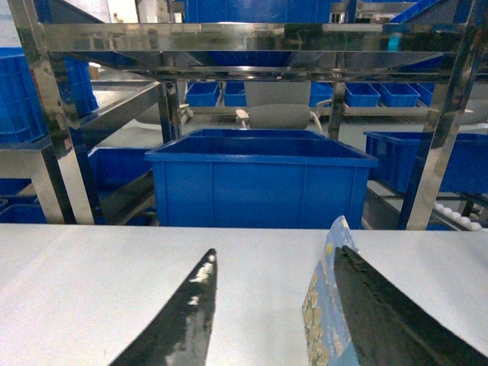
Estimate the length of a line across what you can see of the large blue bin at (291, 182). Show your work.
True size ≈ 43.5 cm
Edges: (154, 181), (366, 184)
Size in pixels = √((366 - 154)² + (184 - 181)²) = 212 px
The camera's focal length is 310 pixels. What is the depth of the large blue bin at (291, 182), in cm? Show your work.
Distance = focal length · true size / size in pixels = 310 · 43.5 / 212 = 63.6 cm
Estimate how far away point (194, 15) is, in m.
0.701
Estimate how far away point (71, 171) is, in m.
0.549
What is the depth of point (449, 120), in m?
0.487
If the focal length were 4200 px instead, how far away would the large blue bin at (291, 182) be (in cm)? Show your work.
Distance = focal length · true size / size in pixels = 4200 · 43.5 / 212 = 861.8 cm
